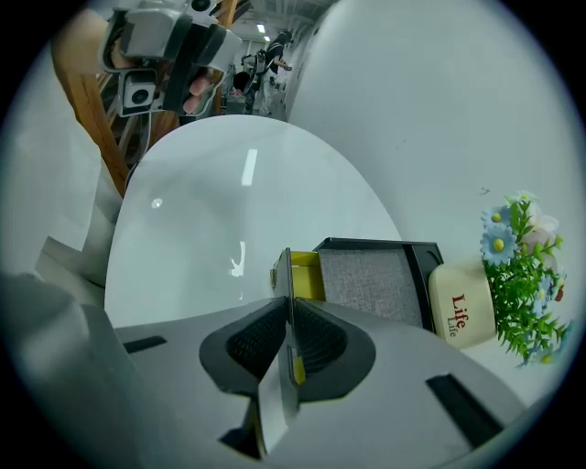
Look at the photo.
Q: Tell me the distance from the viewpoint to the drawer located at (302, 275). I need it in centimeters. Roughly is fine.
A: around 17 cm
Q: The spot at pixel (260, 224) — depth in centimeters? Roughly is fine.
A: around 21 cm
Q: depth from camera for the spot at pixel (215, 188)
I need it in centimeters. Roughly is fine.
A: around 21 cm
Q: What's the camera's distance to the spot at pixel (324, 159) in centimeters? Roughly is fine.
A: around 35 cm
